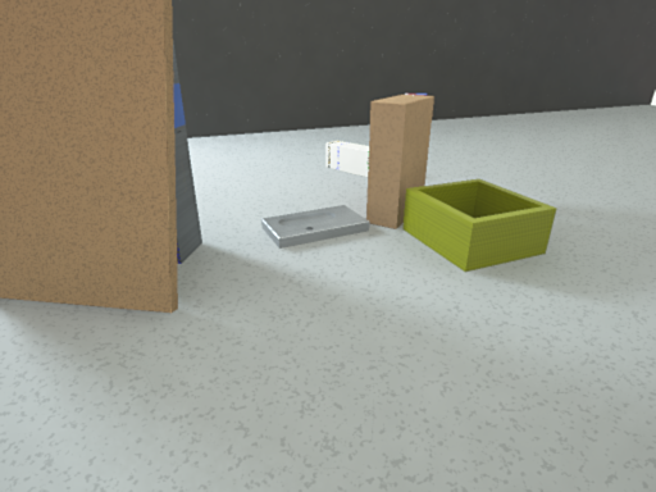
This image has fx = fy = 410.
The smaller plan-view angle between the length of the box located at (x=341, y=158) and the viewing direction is 46 deg.
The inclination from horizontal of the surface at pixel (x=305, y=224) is 5 deg.
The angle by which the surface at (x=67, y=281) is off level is 74 deg.
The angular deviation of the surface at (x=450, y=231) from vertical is 0 deg.
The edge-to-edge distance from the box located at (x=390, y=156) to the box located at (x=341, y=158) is 103 millimeters.
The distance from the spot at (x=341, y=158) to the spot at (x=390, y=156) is 222 millimeters.
